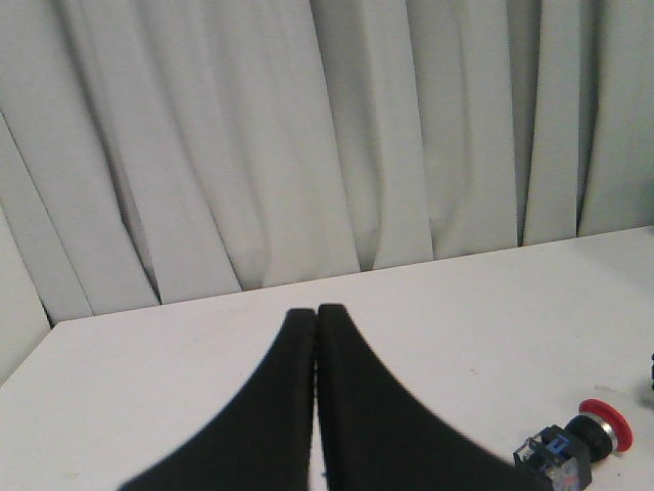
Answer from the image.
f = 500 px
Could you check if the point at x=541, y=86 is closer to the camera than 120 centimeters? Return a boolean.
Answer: True
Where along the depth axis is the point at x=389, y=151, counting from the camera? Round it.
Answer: Depth: 61 centimeters.
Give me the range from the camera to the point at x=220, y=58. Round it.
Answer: Roughly 56 centimeters from the viewpoint.
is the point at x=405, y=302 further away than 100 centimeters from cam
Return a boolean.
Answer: False
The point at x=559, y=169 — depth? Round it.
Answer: Approximately 65 centimeters.
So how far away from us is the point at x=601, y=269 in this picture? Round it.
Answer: 62 centimeters, roughly.
